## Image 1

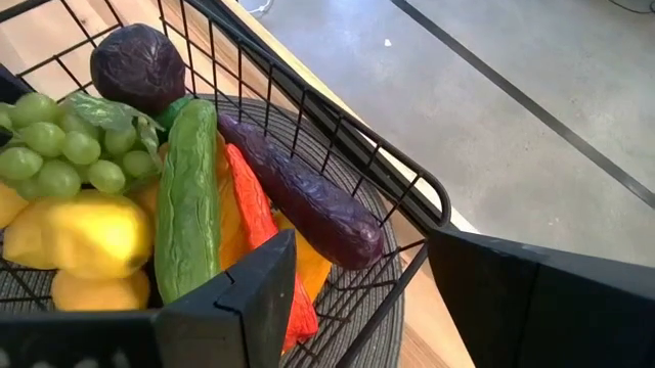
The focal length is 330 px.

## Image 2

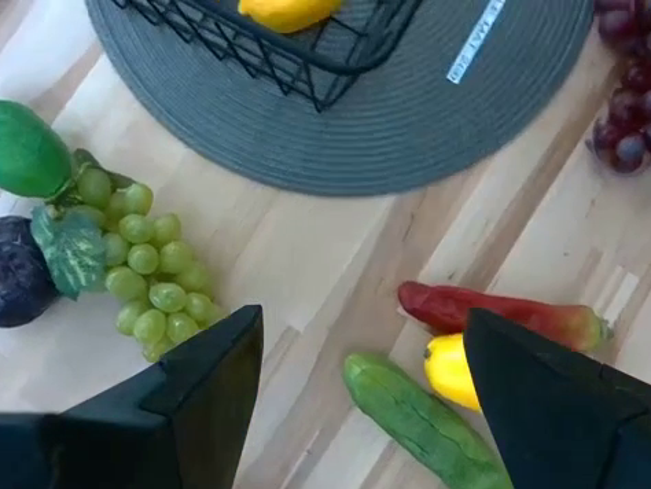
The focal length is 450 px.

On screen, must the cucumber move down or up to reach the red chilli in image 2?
up
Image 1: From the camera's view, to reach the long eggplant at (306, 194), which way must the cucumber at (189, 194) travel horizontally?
right
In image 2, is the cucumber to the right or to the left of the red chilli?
left
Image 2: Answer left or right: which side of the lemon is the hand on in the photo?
left
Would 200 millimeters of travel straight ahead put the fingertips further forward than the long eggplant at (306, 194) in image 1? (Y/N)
Y
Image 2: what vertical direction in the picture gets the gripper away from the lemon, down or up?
up
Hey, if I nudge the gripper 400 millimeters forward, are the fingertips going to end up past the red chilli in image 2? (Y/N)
Y
